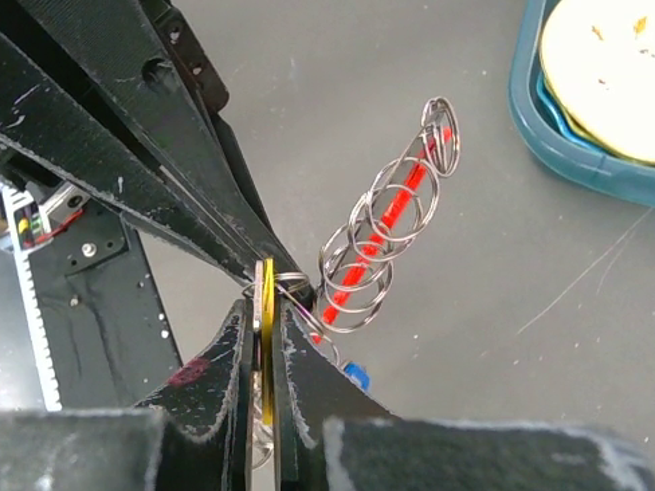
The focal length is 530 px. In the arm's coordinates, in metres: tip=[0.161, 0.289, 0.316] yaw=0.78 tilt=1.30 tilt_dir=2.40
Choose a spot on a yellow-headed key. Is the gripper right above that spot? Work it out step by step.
Yellow-headed key: at (269, 294)
Where the gripper would land: (341, 415)
Gap right in the picture ≈ 0.004 m
Gap up in the picture ≈ -0.002 m
Picture right, in the arm's axes = (cos(yaw), sin(yaw)) = (cos(0.78), sin(0.78)) = (0.711, 0.703)
Picture up, in the arm's axes = (-sin(yaw), cos(yaw)) = (-0.703, 0.711)
Move = gap right × picture right + gap up × picture up = 0.004 × (0.711, 0.703) + (-0.002) × (-0.703, 0.711) = (0.004, 0.001) m
Target = tip + move = (0.161, 0.289) + (0.004, 0.001) = (0.165, 0.290) m
Distance to move = √(0.004² + 0.001²) = 0.004 m
Lined up (within 0.02 m)? 0.004 < 0.02, so yes
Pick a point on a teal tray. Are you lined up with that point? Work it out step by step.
Teal tray: at (530, 114)
Where the gripper would land: (341, 415)
Gap right in the picture ≈ 0.159 m
Gap up in the picture ≈ 0.205 m
Picture right, in the arm's axes = (cos(yaw), sin(yaw)) = (cos(0.78), sin(0.78)) = (0.711, 0.703)
Picture up, in the arm's axes = (-sin(yaw), cos(yaw)) = (-0.703, 0.711)
Move = gap right × picture right + gap up × picture up = 0.159 × (0.711, 0.703) + 0.205 × (-0.703, 0.711) = (-0.031, 0.258) m
Target = tip + move = (0.161, 0.289) + (-0.031, 0.258) = (0.130, 0.547) m
Distance to move = √((-0.031)² + 0.258²) = 0.260 m
Lined up (within 0.02 m)? 0.260 ≥ 0.02, so no
